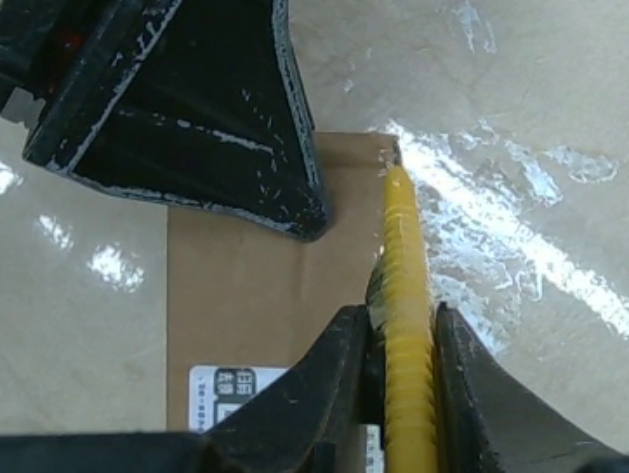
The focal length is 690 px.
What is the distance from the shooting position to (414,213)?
161mm

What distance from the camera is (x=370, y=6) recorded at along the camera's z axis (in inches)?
11.14

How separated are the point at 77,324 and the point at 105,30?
179 mm

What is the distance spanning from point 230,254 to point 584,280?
0.523 ft

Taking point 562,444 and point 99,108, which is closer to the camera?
point 562,444

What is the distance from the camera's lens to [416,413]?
109 mm

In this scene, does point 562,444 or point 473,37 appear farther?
point 473,37

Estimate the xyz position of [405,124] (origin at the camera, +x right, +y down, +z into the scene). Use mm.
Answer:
(39, -47, 285)

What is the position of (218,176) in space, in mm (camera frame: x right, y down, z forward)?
(-26, -16, 192)

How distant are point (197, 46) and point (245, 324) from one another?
87 millimetres

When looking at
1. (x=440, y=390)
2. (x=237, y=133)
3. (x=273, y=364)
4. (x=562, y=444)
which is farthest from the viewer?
(x=273, y=364)

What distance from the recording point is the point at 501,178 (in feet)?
0.934

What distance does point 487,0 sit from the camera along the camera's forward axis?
280 millimetres

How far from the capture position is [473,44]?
281 mm

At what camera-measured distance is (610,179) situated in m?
0.282

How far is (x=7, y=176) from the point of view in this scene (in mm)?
297

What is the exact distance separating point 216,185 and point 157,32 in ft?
0.172

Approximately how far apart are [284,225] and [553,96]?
14.4 centimetres

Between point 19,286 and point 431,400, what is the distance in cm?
23.3

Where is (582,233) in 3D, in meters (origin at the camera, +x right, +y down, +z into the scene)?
(0.116, -0.001, 0.284)

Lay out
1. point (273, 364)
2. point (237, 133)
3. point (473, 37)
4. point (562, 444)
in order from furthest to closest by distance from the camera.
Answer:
point (473, 37)
point (273, 364)
point (237, 133)
point (562, 444)

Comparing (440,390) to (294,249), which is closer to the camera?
(440,390)

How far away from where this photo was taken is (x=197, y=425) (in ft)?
0.716
